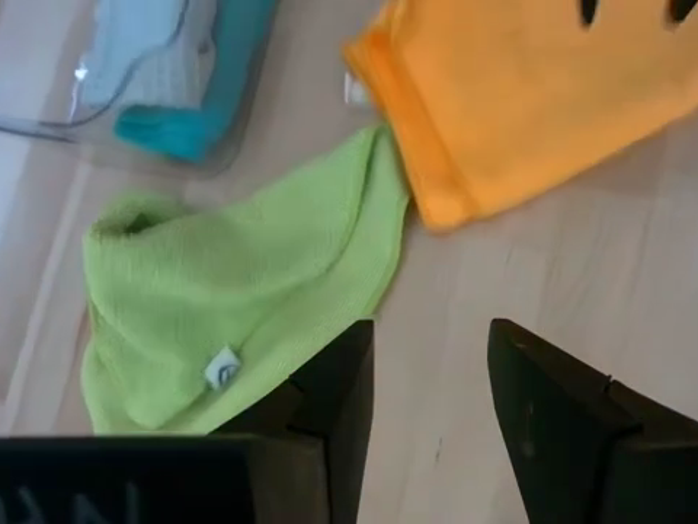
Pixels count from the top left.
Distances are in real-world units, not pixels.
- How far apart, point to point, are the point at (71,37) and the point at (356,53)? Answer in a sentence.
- In the real scene, the point at (71,37) and the point at (356,53) are separated by 23.8 cm, point to point.
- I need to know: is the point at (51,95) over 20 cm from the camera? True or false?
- true
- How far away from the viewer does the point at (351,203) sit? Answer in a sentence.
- The point at (351,203) is at a depth of 28.3 cm.
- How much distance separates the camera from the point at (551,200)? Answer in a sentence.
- The point at (551,200) sits 25.5 cm from the camera.
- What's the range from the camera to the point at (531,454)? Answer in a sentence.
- The distance from the camera to the point at (531,454) is 7.8 cm.
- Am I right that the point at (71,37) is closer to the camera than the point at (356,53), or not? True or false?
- false
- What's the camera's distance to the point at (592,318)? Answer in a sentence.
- The range from the camera to the point at (592,318) is 24.0 cm.
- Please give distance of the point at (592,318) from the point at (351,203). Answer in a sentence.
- Between the point at (592,318) and the point at (351,203), the distance is 15.0 cm.
